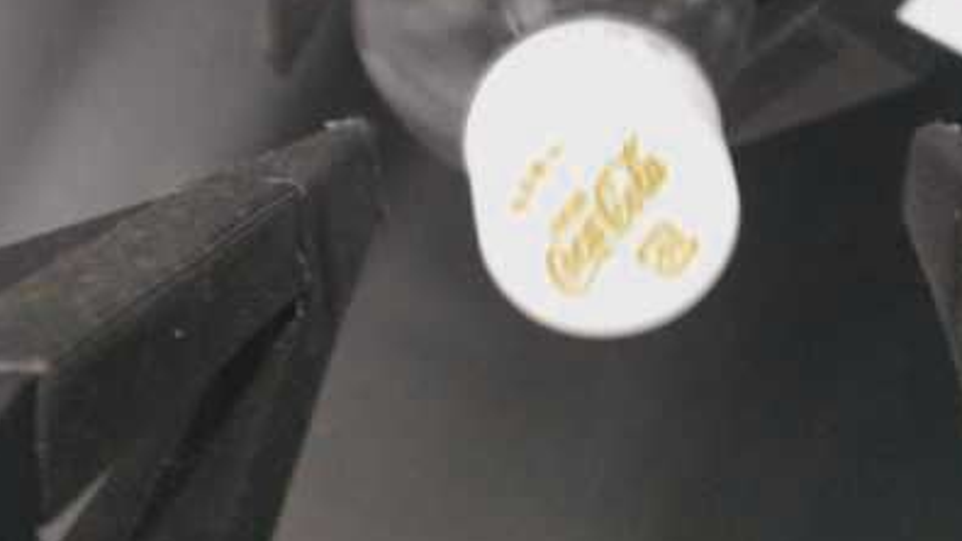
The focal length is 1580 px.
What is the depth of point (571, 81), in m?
0.182
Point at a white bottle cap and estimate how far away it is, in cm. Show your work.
Location: (600, 213)
Opposite edges: (556, 22), (640, 333)
Size in pixels = √((640 − 556)² + (333 − 22)²) = 322 px
Actual size ≈ 3.9 cm
Distance from the camera = focal length × actual size / size in pixels = 1580 × 3.9 / 322 = 19.1 cm
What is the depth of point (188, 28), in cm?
36.2
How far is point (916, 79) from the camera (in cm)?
26.0
